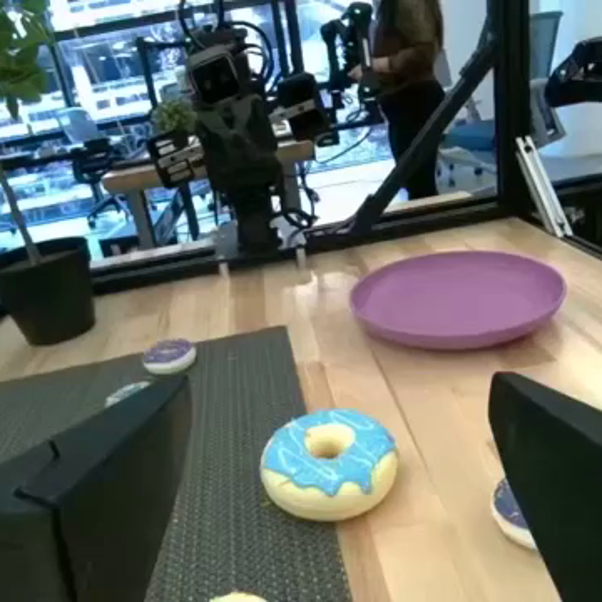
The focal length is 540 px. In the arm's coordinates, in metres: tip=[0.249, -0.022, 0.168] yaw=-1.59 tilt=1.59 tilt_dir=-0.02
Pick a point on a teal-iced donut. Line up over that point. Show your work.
Teal-iced donut: at (328, 464)
Going straight down, the gripper lands: below the picture
Offset right in the picture ≈ -0.014 m
Offset up in the picture ≈ 0.163 m
Picture right, in the arm's axes = (cos(yaw), sin(yaw)) = (cos(-1.59), sin(-1.59)) = (-0.019, -1.000)
Picture up, in the arm's axes = (-sin(yaw), cos(yaw)) = (1.000, -0.019)
Move = offset right · picture right + offset up · picture up = -0.014 · (-0.019, -1.000) + 0.163 · (1.000, -0.019) = (0.163, 0.011) m
New position = tip + move = (0.249, -0.022) + (0.163, 0.011) = (0.412, -0.011) m
Distance to move = √(0.163² + 0.011²) = 0.163 m
Lined up before the move (within 0.02 m)? 0.163 ≥ 0.02, so no
